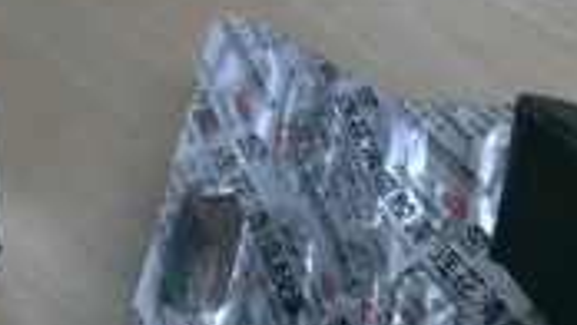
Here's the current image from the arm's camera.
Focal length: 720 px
Find the depth of the crumpled silver foil blister pack at 339,250. A rough figure will do. -> Its depth is about 11cm.
Given pixel 479,263 and pixel 213,8, return the one farther from the camera. -> The farther one is pixel 213,8.
Can you tell how far pixel 140,210 is from the camera? A rough figure will do. -> Roughly 12cm from the viewpoint.
How far away from the viewer does pixel 184,306 sit? A rough figure will do. -> 10cm from the camera.
Pixel 256,184 is how far from the camera? A rough figure will do. -> About 11cm from the camera.
